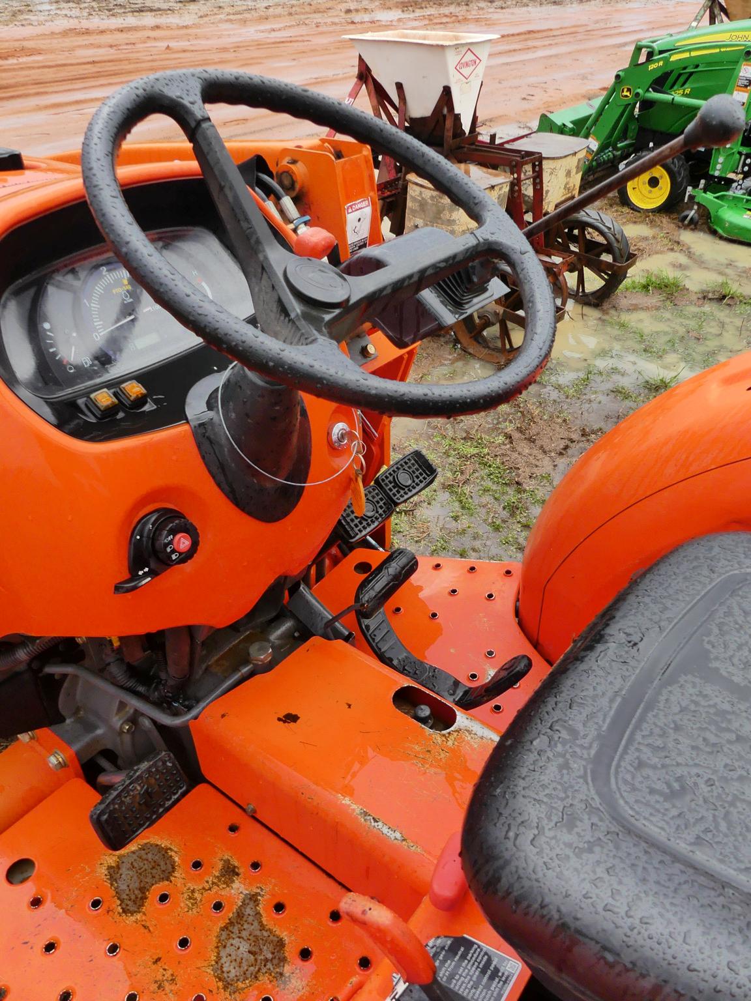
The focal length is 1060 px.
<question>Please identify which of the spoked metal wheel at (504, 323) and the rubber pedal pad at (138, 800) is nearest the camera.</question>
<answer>The rubber pedal pad.</answer>
